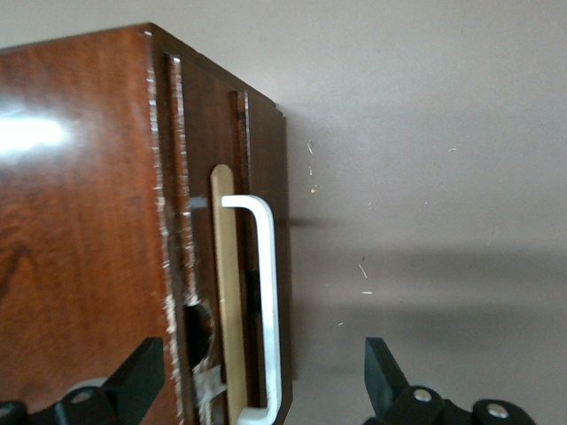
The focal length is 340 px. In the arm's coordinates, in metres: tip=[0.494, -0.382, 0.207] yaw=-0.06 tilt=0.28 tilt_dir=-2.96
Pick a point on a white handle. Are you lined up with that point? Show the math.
White handle: pixel (265, 309)
Going straight down, the gripper lands at: (330, 243)
Gap right in the image ≈ -0.018 m
Gap up in the image ≈ -0.005 m
Image right, in the arm's axes = (cos(yaw), sin(yaw)) = (cos(-0.06), sin(-0.06)) = (0.998, -0.060)
Image up, in the arm's axes = (-sin(yaw), cos(yaw)) = (0.060, 0.998)
Move = gap right * image right + gap up * image up = -0.018 * (0.998, -0.060) + (-0.005) * (0.060, 0.998) = (-0.018, -0.004) m
Goal = tip + move = (0.494, -0.382) + (-0.018, -0.004) = (0.476, -0.386) m
Length of the move = sqrt((-0.018)^2 + (-0.004)^2) = 0.018 m
Lined up (within 0.02 m)? 0.018 < 0.02, so yes
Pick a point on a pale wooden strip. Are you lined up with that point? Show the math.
Pale wooden strip: pixel (228, 291)
Going straight down, the gripper lands at: (330, 243)
Gap right in the image ≈ -0.041 m
Gap up in the image ≈ 0.007 m, ignoring height (the point only appears below the landing spot because of the viewpoint)
Image right, in the arm's axes = (cos(yaw), sin(yaw)) = (cos(-0.06), sin(-0.06)) = (0.998, -0.060)
Image up, in the arm's axes = (-sin(yaw), cos(yaw)) = (0.060, 0.998)
Move = gap right * image right + gap up * image up = -0.041 * (0.998, -0.060) + 0.007 * (0.060, 0.998) = (-0.040, 0.009) m
Goal = tip + move = (0.494, -0.382) + (-0.040, 0.009) = (0.454, -0.373) m
Length of the move = sqrt((-0.040)^2 + 0.009^2) = 0.041 m
Lined up (within 0.02 m)? 0.041 >= 0.02, so no
